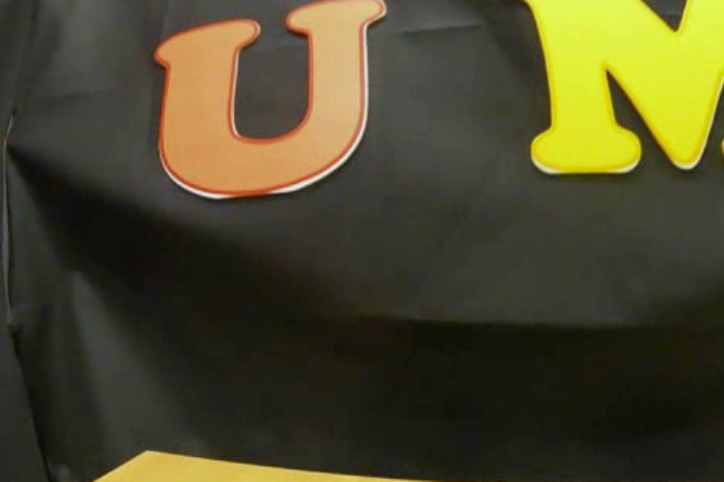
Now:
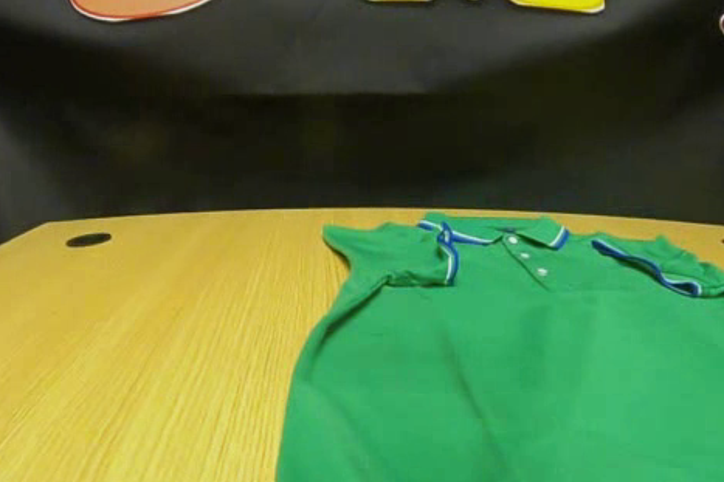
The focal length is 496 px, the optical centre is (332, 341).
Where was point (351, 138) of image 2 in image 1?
[523, 381]
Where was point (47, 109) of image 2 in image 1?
[153, 302]
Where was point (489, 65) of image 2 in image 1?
[713, 281]
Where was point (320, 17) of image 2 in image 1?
[480, 200]
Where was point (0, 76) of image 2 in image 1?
[100, 252]
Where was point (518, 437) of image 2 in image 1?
out of view
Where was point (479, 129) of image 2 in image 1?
[690, 368]
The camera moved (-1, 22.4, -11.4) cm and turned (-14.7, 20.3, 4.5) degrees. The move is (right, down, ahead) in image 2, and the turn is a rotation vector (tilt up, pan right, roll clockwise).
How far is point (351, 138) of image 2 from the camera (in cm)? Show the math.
Match in image 1: (523, 381)
Lens distortion: too large to triangulate
Depth: about 62.8 cm
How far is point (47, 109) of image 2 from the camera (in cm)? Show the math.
Match in image 1: (153, 302)
Lens distortion: too large to triangulate
Depth: about 58.4 cm
